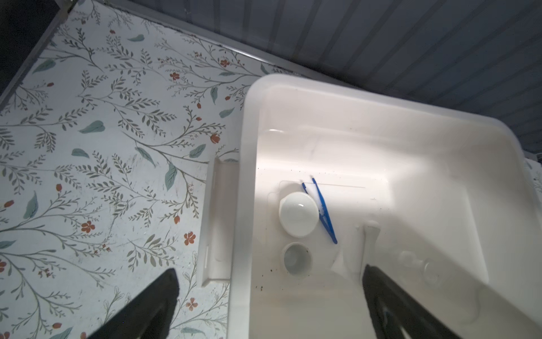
Question: I'd like to know the width of the smaller dish at pixel (298, 208). (in mm)
Answer: ~63 mm.

Question: Estimate how far from the lens the smaller dish at pixel (298, 208) is. (in mm)
Answer: ~298 mm.

